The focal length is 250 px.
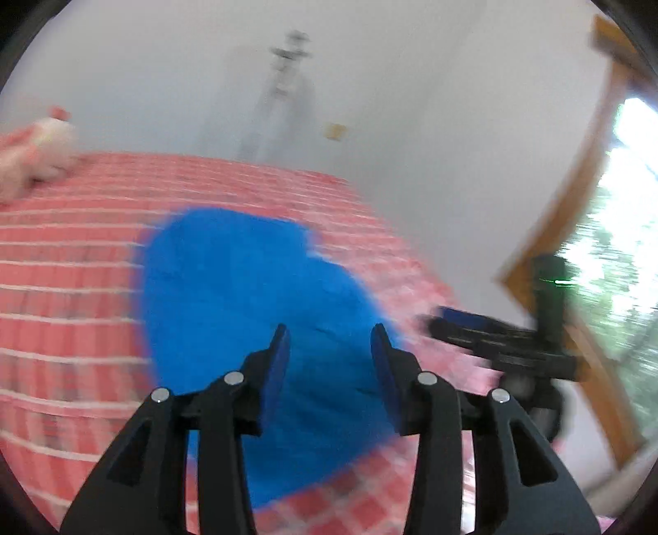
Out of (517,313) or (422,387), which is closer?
(422,387)

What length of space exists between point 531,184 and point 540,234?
26.0 centimetres

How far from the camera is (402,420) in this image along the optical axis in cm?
6.4

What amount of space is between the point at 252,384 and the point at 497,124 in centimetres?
158.1

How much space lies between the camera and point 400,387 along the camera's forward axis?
7.5cm

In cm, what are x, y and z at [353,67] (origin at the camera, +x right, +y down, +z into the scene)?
(11.5, -104.8, 98.2)

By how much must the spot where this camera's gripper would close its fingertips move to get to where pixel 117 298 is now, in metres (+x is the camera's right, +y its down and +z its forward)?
(-0.257, -0.002, 0.092)

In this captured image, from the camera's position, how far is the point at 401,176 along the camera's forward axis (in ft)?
5.087

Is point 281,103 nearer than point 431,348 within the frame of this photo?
No

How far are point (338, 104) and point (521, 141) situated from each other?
1.009 m

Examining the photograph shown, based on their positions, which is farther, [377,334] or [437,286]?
[437,286]

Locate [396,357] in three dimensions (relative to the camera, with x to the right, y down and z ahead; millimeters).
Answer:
(25, 33, 91)

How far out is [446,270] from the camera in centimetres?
137.8

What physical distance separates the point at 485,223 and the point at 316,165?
3.262ft

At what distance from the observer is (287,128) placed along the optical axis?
1.108 metres

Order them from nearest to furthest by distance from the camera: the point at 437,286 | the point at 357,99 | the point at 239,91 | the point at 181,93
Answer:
the point at 437,286
the point at 181,93
the point at 239,91
the point at 357,99

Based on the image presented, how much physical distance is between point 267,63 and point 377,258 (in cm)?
100.3

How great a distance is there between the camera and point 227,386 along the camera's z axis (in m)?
0.071

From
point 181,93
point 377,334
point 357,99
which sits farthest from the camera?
point 357,99

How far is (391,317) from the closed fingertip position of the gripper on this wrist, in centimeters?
33.3

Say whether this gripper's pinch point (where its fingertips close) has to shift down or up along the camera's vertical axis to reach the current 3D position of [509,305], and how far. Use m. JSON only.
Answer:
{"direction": "down", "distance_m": 0.142}

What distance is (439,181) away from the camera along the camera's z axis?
1.353 m

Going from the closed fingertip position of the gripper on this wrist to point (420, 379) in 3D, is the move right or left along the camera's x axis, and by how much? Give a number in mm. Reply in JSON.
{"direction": "right", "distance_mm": 30}

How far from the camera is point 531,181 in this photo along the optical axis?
0.925 m

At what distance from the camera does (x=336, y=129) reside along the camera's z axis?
123.2cm

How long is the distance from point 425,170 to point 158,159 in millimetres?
1422

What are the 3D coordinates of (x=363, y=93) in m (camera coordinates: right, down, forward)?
(0.180, -0.969, 1.122)
